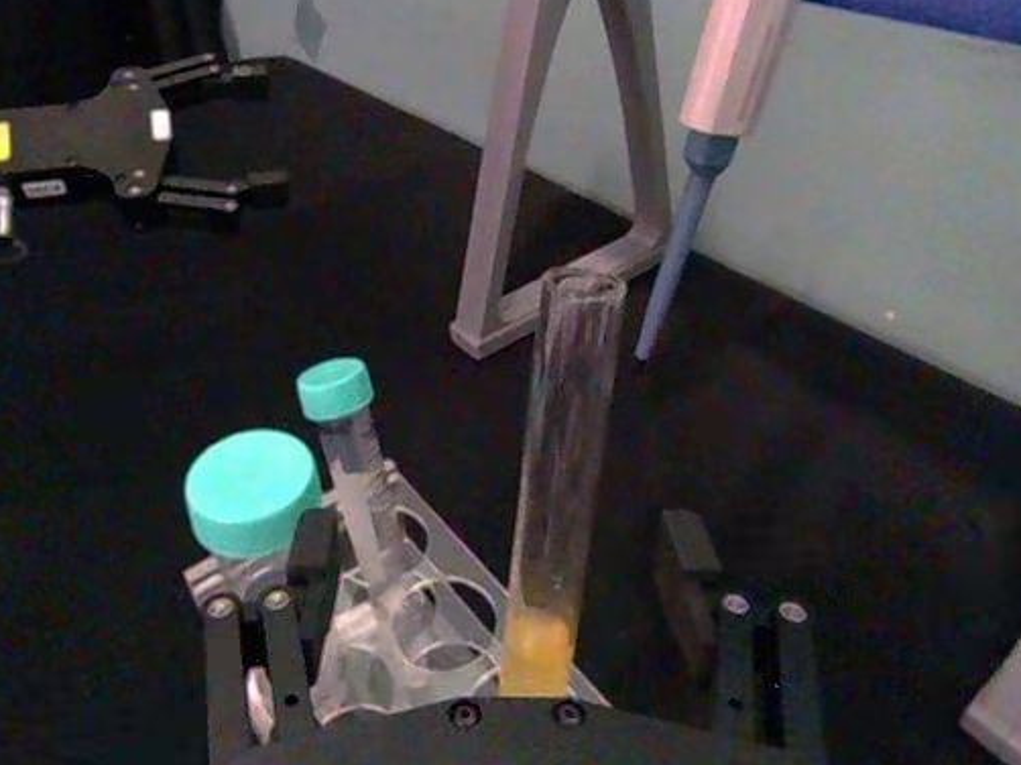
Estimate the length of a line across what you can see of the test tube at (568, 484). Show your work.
True span ≈ 1.8 cm
Opposite edges: (521, 478), (597, 489)
Apparent span = √((597 − 521)² + (489 − 478)²) = 77 px
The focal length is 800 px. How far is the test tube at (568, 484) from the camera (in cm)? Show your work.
Depth = focal length × true span ÷ apparent span = 800 × 1.8 ÷ 77 = 18.7 cm
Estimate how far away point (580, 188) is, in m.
0.59
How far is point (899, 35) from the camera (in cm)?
36.9
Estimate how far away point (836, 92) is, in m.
0.40
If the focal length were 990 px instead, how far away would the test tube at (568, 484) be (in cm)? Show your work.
Depth = focal length × true span ÷ apparent span = 990 × 1.8 ÷ 77 = 23.1 cm
